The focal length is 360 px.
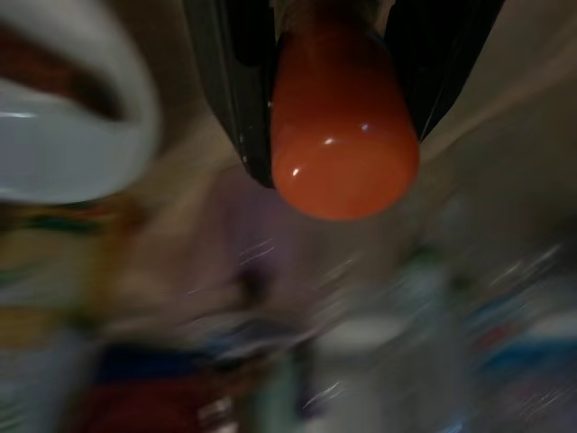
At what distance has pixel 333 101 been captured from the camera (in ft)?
0.21

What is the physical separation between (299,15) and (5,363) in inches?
8.93

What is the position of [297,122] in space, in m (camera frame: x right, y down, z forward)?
(0.001, -0.018, 0.064)

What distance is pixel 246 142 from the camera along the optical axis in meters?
0.08

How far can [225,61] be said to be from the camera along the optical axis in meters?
0.06

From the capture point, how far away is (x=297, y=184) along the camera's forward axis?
0.07 meters

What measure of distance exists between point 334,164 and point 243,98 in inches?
0.86

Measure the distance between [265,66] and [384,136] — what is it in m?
0.03

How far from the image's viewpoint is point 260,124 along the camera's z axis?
0.07 metres

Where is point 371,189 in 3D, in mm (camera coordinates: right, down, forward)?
(16, -6, 68)

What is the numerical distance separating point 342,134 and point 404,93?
23 millimetres

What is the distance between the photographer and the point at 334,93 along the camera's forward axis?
2.49 inches

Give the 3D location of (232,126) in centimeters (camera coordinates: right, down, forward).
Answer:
(-1.2, -2.0, 7.3)

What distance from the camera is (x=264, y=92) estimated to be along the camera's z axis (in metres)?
0.07

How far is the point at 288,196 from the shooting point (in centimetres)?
6.9

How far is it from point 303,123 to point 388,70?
0.02m

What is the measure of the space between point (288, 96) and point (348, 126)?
1.4 centimetres

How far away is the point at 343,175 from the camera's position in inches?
2.57
